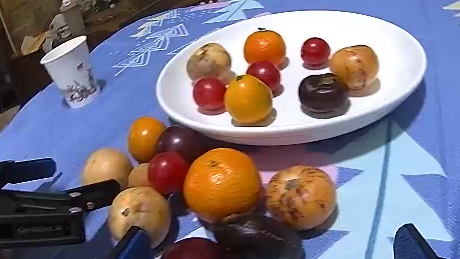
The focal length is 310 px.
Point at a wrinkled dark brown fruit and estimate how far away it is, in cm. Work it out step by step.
Location: (256, 238)
Edges: (212, 226), (302, 250)
Size in the image = √((302 − 212)² + (250 − 226)²) = 93 px
Physical size ≈ 4.7 cm
Distance from the camera = focal length × physical size / size in the image = 310 × 4.7 / 93 = 15.7 cm
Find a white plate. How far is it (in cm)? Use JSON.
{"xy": [402, 57], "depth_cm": 28.3}
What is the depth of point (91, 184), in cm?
19.4
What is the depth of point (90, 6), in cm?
143.5
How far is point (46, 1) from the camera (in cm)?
132.6
